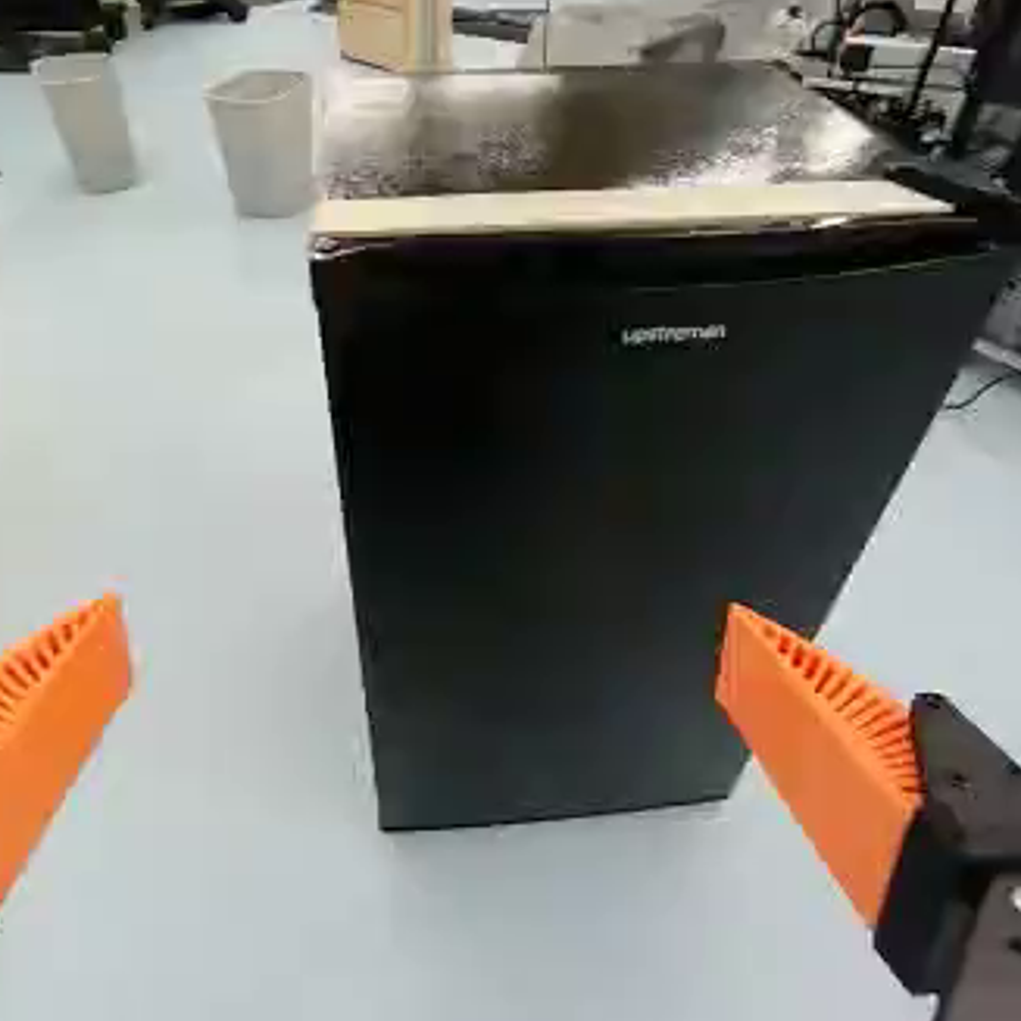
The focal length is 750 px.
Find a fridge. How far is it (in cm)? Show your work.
Location: (619, 516)
Edge pixels: (338, 464), (941, 401)
Size in the image = √((941 - 338)² + (464 - 401)²) = 606 px
True size ≈ 45.6 cm
Depth = focal length × true size / size in the image = 750 × 45.6 / 606 = 56.4 cm
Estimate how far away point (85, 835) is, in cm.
95.3
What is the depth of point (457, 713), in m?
0.785
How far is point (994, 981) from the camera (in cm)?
9.3
